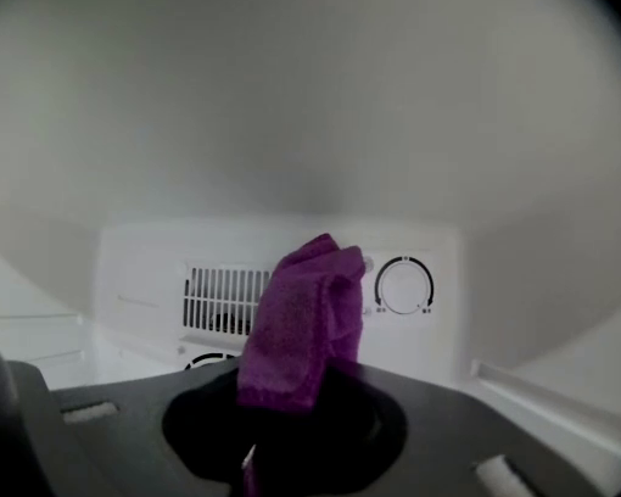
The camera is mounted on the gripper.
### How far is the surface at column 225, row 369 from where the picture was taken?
0.070 m

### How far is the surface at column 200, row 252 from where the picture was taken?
0.106 m

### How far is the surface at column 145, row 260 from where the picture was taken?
0.105 m

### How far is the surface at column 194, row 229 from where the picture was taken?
0.110 m

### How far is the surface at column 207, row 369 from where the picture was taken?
0.067 m

